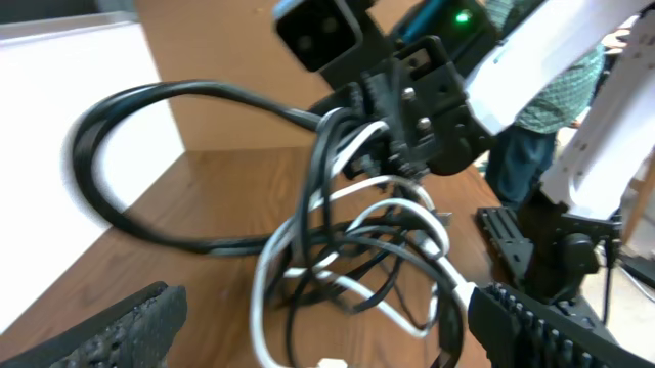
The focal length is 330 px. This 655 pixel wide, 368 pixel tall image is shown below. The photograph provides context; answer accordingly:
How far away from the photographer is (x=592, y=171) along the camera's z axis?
330 millimetres

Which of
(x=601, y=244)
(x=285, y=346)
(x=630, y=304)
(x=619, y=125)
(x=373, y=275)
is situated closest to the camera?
(x=619, y=125)

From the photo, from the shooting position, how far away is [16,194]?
0.507 metres

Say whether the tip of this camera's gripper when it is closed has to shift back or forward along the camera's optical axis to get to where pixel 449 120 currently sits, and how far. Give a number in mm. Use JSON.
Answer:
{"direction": "forward", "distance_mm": 122}

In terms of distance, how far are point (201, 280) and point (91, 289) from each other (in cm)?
18.2

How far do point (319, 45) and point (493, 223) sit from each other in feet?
1.660

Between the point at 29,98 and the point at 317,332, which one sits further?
the point at 29,98

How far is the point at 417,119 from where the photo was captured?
0.205m

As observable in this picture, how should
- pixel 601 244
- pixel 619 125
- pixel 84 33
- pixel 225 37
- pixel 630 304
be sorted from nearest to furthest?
pixel 619 125
pixel 601 244
pixel 84 33
pixel 225 37
pixel 630 304

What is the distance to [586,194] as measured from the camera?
33.9 centimetres

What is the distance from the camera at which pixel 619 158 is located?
0.316 meters

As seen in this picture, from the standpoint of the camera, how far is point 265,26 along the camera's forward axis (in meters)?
0.801

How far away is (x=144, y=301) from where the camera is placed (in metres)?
0.084

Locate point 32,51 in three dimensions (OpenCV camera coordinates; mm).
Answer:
(-490, -219, 542)

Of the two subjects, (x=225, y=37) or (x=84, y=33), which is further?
(x=225, y=37)

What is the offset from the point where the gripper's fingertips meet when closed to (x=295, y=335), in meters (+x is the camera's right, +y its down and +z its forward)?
(-0.045, 0.168, 0.347)

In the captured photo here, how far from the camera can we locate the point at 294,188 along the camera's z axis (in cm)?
77.3

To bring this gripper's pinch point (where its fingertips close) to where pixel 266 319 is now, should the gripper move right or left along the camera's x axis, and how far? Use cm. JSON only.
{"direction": "left", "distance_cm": 8.8}

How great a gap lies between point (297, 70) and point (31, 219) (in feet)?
2.034

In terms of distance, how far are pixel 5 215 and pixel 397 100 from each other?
61.1 centimetres

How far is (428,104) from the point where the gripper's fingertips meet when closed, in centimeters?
16.2

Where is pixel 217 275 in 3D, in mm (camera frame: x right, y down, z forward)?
(-186, 151, 548)

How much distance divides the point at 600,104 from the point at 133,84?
34.78 inches

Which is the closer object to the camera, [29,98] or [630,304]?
[29,98]

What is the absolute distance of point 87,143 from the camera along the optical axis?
0.339 feet

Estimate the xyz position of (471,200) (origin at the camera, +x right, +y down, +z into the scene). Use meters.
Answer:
(0.291, 0.034, 0.684)

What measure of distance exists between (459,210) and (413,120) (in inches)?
20.03
